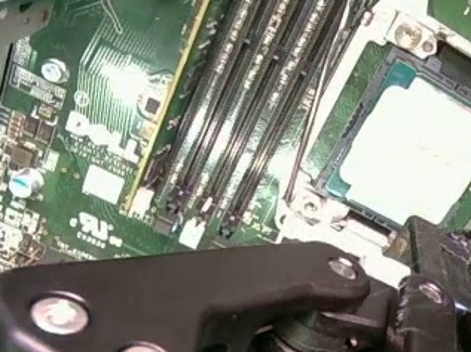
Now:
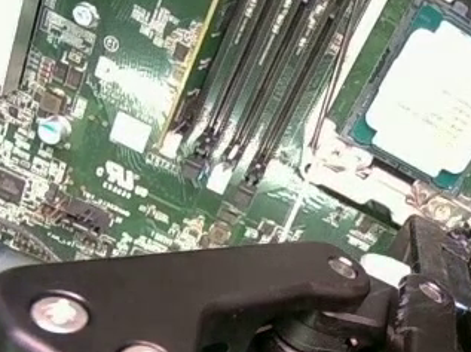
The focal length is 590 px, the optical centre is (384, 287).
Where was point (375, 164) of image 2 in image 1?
[350, 216]
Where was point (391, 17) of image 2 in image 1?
[364, 72]
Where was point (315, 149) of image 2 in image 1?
[290, 201]
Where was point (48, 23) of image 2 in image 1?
[17, 78]
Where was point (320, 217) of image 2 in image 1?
hidden
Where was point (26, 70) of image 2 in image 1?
out of view
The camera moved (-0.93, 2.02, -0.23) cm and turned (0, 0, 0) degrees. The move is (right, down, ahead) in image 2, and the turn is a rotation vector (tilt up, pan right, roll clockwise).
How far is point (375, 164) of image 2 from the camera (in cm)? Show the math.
Same point in image 1: (350, 216)
Lens distortion: small
With the camera's turn undone = (350, 216) rotated by (0, 0, 0) degrees = (350, 216)
Shift in y = 216 - 164 = 52 px
Pixels from centre = 216 - 287 = -71 px
Depth = (focal length * move down - pixels from centre * move ahead) / shift = (590 * 2.02 - (-71) * (-0.23)) / 52 = (1191.8 - 16.33) / 52 = 1175.47 / 52 = 22.6 cm
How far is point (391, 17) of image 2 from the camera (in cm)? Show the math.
Same point in image 1: (364, 72)
Lens distortion: small
With the camera's turn undone = (364, 72) rotated by (0, 0, 0) degrees = (364, 72)
Shift in y = 72 - 17 = 55 px
Pixels from centre = 72 - 287 = -215 px
Depth = (focal length * move down - pixels from centre * move ahead) / shift = (590 * 2.02 - (-215) * (-0.23)) / 55 = (1191.8 - 49.45) / 55 = 1142.35 / 55 = 20.8 cm
